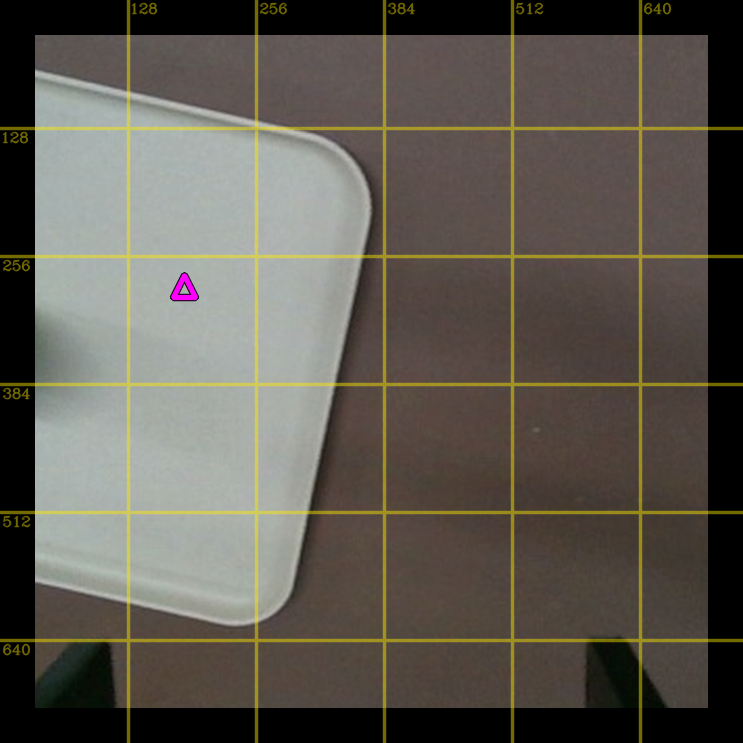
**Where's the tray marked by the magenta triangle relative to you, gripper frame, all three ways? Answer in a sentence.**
In the tool frame, the tray marked by the magenta triangle is offset from the fingertips by 0.101 metres to the left, 0.062 metres up and 0.254 metres forward.

